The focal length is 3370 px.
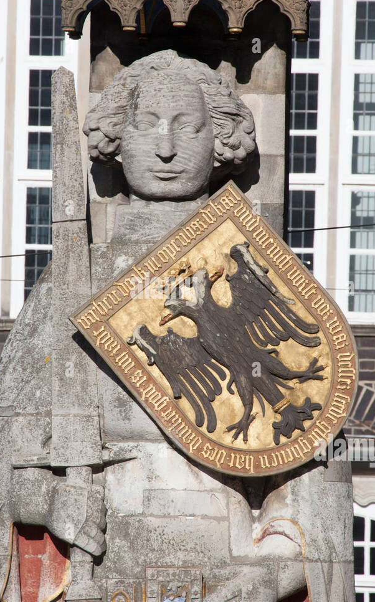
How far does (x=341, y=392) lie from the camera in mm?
14011

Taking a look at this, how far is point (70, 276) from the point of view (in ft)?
46.6

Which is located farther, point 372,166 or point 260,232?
point 372,166

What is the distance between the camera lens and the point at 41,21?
33.4 metres

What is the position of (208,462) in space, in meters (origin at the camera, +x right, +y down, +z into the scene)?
(0.09, 0.66, 13.78)

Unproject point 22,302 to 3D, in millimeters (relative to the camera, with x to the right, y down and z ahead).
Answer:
(-1622, 12, 33177)

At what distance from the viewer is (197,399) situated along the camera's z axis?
547 inches

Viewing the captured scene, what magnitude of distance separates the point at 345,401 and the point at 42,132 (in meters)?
19.8

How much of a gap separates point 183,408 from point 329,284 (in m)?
19.3

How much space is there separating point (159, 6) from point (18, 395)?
1903 mm

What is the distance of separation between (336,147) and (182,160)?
63.1 ft

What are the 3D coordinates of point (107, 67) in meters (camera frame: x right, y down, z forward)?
(-0.36, -1.06, 15.36)

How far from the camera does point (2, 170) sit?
33495mm

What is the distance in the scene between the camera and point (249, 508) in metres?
14.2

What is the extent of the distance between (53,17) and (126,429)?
19492 mm

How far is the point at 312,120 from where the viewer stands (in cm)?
3349

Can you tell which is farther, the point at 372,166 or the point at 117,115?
the point at 372,166

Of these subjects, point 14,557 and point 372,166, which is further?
point 372,166

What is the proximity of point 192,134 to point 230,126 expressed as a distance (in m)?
0.24

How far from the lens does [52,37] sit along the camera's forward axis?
33.4 m

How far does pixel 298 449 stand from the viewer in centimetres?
1390
